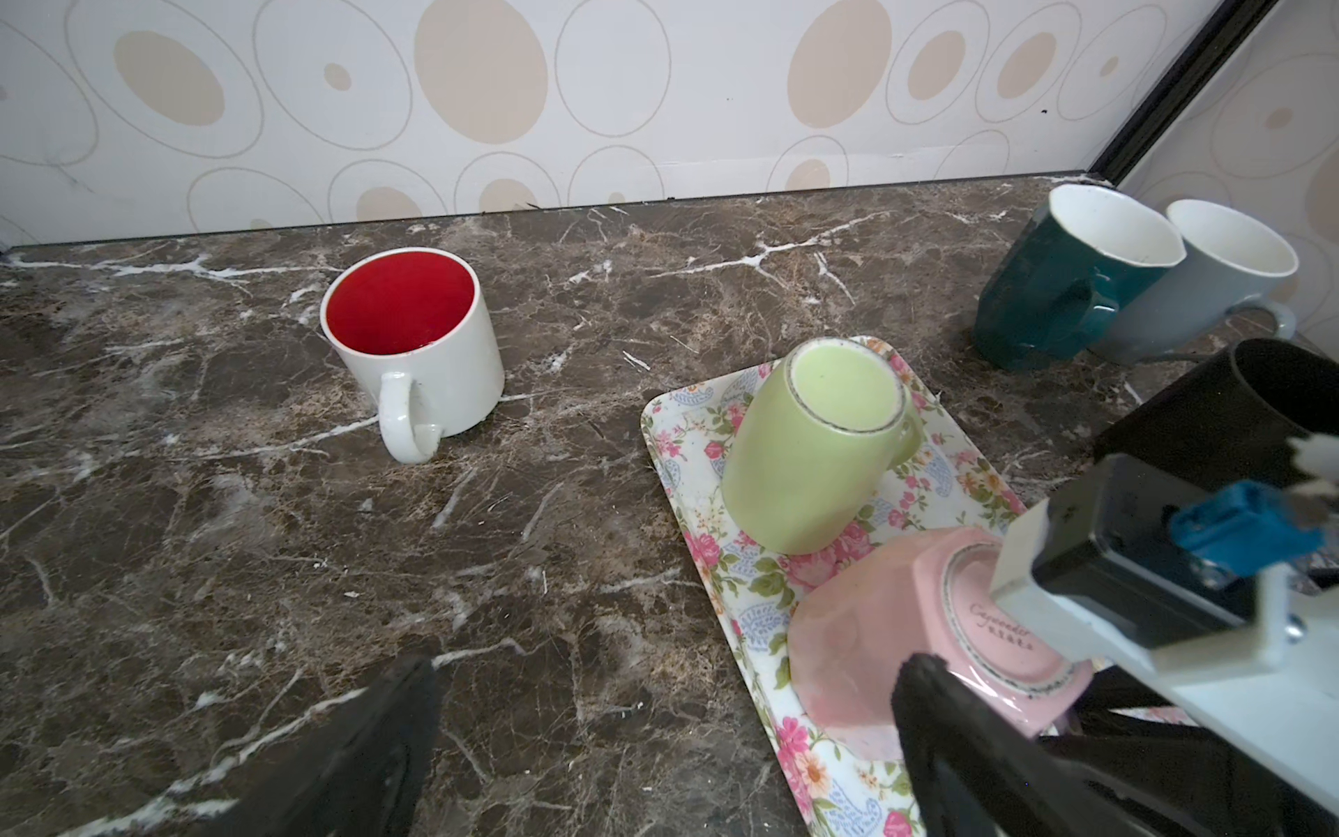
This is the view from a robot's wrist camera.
Query: the green mug at (812, 449), width
In centimeters, please.
Result: 7.3
Query: Depth estimate for the green mug at (812, 449), please. In centimeters, please.
Result: 21.5
Query: Give me the depth of the pink mug at (868, 638). In centimeters, please.
Result: 18.4
Query: Check the length of the green mug at (812, 449). In centimeters, please.
Result: 11.8
